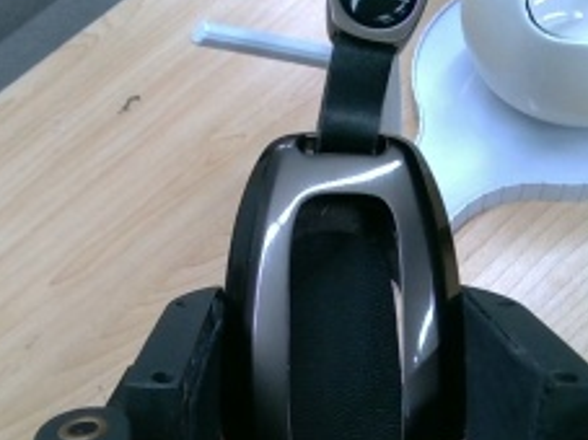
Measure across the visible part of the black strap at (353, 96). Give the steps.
Real size ~ 1.0 cm
Edges: (324, 90), (382, 102)
Apparent size = sqrt((382 - 324)**2 + (102 - 90)**2) = 59 px
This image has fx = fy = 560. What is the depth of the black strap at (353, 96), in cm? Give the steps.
Depth = focal length * real size / apparent size = 560 * 1.0 / 59 = 9.5 cm
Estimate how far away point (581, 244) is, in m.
0.292
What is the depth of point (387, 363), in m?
0.094
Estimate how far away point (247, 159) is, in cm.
35.9
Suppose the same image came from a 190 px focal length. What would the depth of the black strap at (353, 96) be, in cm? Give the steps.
Depth = focal length * real size / apparent size = 190 * 1.0 / 59 = 3.2 cm
